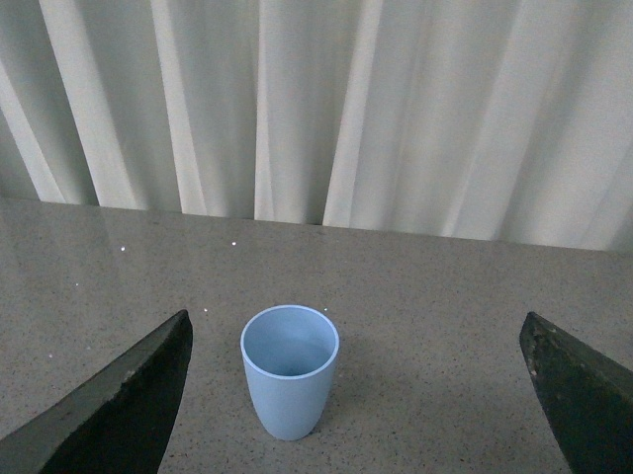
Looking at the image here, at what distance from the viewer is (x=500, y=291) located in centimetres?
53.9

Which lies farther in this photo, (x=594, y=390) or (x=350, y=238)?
(x=350, y=238)

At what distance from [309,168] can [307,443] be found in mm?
408

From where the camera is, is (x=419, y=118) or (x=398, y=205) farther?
(x=398, y=205)

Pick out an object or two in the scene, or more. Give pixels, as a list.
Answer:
- cup [289, 370]

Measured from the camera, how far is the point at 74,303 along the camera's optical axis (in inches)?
19.66

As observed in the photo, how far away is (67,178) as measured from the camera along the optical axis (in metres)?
0.71

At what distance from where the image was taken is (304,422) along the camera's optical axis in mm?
330

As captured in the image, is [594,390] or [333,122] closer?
[594,390]

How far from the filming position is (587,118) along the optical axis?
0.53 metres

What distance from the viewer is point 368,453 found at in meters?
0.34

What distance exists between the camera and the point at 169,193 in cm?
71.6

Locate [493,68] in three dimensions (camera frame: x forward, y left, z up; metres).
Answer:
(0.517, -0.234, 0.230)

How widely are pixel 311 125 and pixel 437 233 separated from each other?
0.922ft

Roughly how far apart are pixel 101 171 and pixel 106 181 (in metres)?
0.02

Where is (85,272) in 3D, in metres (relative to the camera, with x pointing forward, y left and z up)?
(0.556, 0.327, -0.042)

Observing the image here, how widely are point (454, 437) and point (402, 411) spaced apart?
0.05m

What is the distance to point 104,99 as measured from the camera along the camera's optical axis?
1.929ft
